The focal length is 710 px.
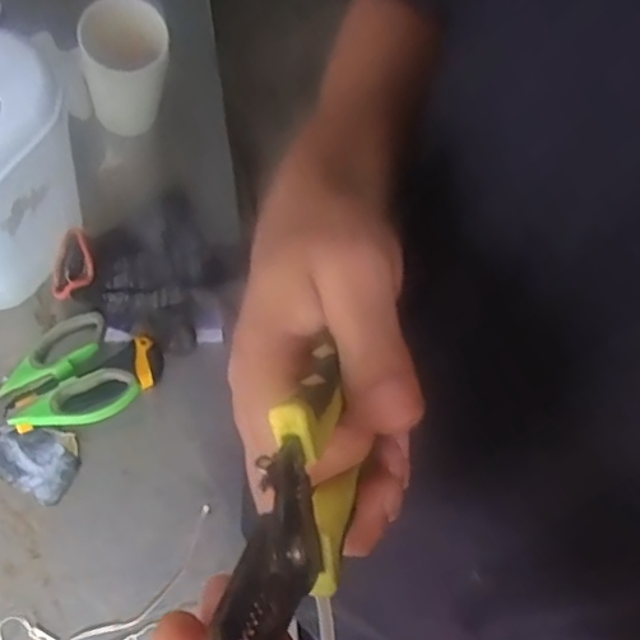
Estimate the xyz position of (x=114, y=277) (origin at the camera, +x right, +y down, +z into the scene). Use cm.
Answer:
(-17.9, -3.5, 61.8)

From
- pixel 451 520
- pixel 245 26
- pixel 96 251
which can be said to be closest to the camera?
pixel 451 520

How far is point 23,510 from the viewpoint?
21.48 inches

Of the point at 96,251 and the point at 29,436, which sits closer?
the point at 29,436

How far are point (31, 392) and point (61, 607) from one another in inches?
7.03

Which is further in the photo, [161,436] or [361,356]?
[161,436]

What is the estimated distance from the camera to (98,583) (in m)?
0.539

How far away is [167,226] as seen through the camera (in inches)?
25.93

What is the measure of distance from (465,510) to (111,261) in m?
0.435

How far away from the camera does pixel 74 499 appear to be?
1.841ft

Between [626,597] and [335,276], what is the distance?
0.146 metres

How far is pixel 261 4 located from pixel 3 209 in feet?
4.546

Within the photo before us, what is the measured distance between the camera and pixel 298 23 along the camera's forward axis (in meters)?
1.874

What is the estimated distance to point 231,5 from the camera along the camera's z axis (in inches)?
63.76

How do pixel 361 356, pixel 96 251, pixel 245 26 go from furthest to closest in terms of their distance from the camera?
pixel 245 26, pixel 96 251, pixel 361 356

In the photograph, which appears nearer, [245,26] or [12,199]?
[12,199]

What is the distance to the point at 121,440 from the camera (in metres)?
0.589

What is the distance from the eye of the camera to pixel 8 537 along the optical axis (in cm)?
53.4

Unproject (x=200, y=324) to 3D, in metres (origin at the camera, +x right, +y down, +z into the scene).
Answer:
(-0.105, 0.006, 0.623)

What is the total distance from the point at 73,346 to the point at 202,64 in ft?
1.992

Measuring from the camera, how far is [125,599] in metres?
0.538

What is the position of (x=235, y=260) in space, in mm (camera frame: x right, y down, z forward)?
(-78, -48, 650)

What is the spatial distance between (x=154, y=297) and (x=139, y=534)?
20.4 centimetres
